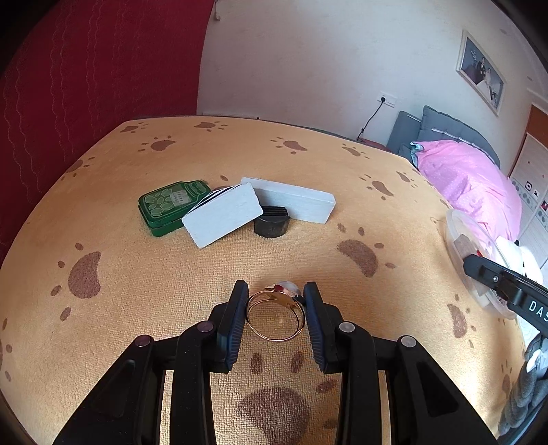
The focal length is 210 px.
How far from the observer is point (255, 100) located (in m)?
1.256

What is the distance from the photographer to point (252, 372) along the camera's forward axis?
0.103 metres

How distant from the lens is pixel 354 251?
0.192m

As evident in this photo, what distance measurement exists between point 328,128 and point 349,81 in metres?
0.422

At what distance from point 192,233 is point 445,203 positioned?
1.726 feet

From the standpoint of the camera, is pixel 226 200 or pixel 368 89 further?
pixel 368 89

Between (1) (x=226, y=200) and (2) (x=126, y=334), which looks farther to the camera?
(1) (x=226, y=200)

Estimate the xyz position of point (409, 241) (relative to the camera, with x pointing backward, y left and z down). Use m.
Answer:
(-0.226, -0.170, 0.011)

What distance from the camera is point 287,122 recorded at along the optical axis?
54.70 inches

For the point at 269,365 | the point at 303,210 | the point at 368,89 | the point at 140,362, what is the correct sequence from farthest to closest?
the point at 368,89 > the point at 303,210 > the point at 269,365 > the point at 140,362

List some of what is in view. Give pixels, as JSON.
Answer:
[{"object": "gold ring", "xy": [275, 316]}]

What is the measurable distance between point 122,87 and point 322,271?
22.03 inches

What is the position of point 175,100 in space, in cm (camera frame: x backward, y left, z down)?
(-72.6, 44.0, -58.6)

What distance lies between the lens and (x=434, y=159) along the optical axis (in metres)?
1.118

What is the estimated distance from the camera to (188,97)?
0.943m

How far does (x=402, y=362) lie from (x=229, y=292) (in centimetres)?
11.4

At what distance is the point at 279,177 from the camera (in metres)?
0.256

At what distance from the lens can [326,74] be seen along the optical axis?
1.143 metres
